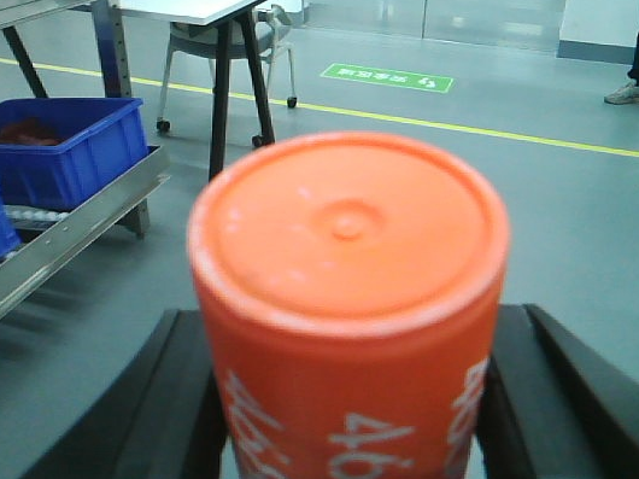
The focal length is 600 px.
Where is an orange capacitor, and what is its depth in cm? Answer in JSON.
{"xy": [351, 313], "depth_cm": 7.1}
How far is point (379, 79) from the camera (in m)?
3.416
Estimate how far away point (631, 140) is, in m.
2.736
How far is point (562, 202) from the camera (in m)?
2.219
